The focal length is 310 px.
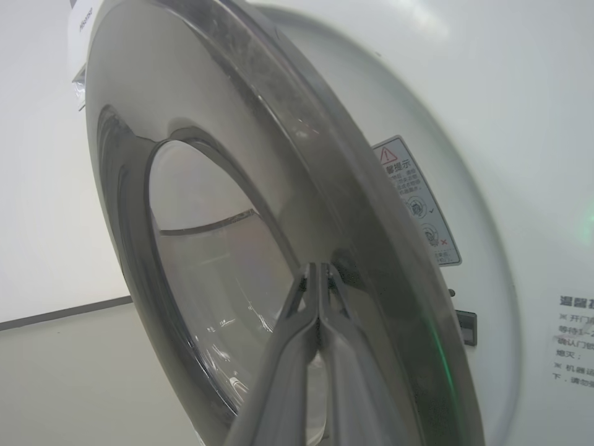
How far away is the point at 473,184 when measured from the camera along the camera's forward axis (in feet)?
0.53

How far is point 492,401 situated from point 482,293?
0.254 ft

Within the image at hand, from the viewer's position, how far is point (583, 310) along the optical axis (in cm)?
12.3

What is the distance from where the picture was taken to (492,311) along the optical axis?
171mm

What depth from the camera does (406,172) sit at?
0.18 m

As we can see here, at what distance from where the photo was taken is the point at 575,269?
0.403 ft

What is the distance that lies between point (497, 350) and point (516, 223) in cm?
8.2

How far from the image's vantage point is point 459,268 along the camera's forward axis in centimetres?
17.8

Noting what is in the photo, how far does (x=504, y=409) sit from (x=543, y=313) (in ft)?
0.27

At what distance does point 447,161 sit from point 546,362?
0.396 feet

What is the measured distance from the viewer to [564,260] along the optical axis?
12.6cm

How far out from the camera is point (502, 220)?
154 mm

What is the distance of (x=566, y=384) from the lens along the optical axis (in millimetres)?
140

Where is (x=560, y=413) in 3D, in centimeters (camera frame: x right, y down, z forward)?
(14.1, 10.2, 14.4)

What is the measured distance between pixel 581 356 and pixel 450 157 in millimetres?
116

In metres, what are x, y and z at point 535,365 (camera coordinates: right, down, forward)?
(0.133, 0.079, 0.156)

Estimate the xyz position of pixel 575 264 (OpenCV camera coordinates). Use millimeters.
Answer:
(118, 17, 121)
